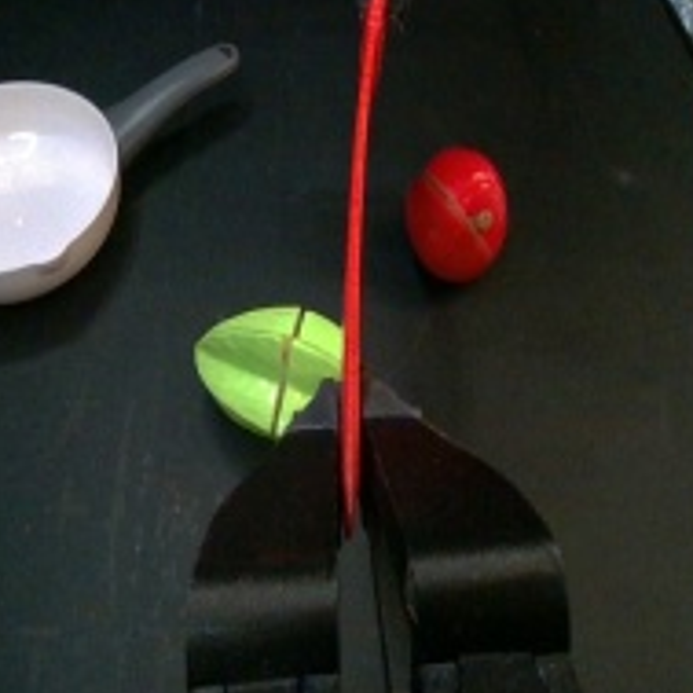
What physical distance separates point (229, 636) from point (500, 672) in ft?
0.110

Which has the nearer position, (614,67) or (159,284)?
(159,284)

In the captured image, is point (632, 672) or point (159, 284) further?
point (159, 284)

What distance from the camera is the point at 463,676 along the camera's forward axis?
72mm

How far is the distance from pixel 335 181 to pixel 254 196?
0.050 meters

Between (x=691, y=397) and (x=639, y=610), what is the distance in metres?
0.097

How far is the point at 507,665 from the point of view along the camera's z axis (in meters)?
0.073

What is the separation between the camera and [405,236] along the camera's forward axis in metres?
0.334

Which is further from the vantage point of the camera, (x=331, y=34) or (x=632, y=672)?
(x=331, y=34)

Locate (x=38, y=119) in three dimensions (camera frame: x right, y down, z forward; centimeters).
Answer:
(-18.0, -10.0, 32.6)

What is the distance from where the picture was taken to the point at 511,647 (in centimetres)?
7.3

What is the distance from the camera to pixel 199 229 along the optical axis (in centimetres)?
32.4

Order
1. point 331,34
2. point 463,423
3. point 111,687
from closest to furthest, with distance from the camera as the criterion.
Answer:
point 111,687 < point 463,423 < point 331,34

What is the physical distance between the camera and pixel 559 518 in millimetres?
265

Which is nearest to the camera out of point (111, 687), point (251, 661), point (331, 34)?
point (251, 661)

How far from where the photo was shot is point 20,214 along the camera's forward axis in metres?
0.312

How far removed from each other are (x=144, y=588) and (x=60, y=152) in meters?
0.202

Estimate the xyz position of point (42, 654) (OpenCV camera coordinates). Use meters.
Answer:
(-0.119, 0.090, 0.223)

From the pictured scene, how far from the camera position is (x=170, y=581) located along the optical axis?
0.786ft

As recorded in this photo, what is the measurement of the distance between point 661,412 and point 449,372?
0.357 feet

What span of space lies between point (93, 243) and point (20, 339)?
0.051 m

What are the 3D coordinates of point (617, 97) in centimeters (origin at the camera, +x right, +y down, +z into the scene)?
(19.4, -13.4, 40.8)

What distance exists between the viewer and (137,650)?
0.744 ft
